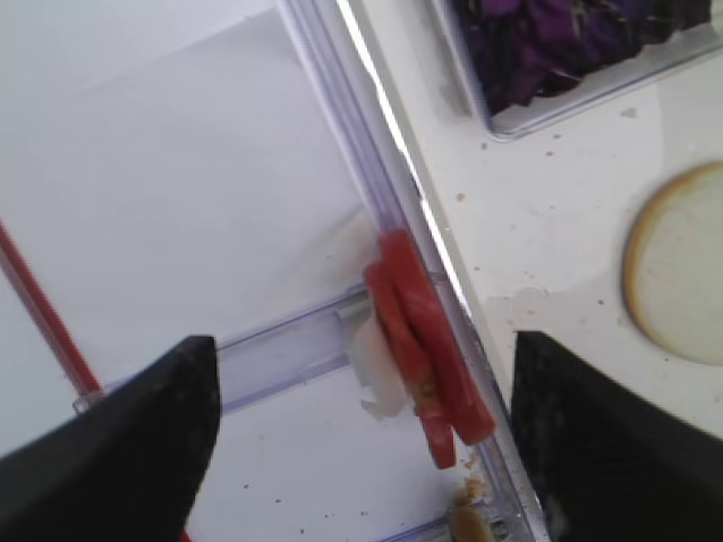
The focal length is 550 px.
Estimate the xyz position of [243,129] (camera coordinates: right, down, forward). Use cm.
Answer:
(-5.2, -6.1, 24.0)

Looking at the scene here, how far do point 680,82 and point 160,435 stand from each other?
0.252 m

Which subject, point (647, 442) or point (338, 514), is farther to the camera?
point (338, 514)

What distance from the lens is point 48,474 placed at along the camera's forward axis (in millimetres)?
68

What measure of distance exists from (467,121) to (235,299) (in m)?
0.135

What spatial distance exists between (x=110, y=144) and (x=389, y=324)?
0.471 ft

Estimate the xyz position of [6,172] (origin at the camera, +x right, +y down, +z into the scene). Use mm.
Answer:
(-154, -43, 241)

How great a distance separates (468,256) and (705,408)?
152 millimetres

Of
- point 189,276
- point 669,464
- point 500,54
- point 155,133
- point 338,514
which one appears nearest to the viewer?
point 669,464

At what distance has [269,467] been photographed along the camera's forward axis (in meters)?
0.294

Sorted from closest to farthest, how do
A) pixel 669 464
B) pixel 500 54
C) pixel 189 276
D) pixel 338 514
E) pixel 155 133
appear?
1. pixel 669 464
2. pixel 500 54
3. pixel 155 133
4. pixel 189 276
5. pixel 338 514

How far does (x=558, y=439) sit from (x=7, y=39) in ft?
0.824

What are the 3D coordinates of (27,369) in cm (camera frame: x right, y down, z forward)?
(-15.9, 4.7, 27.0)

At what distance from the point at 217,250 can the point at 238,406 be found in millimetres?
81

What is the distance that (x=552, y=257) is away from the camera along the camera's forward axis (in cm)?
26.3

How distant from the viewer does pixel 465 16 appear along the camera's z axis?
20.7 cm

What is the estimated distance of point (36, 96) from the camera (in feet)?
0.761

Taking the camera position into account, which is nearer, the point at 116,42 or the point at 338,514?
the point at 116,42

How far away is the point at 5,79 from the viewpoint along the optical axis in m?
0.229

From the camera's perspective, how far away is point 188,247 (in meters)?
0.255

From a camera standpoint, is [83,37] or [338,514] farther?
[338,514]

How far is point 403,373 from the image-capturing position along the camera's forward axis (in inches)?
8.71

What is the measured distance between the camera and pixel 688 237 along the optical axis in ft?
0.860
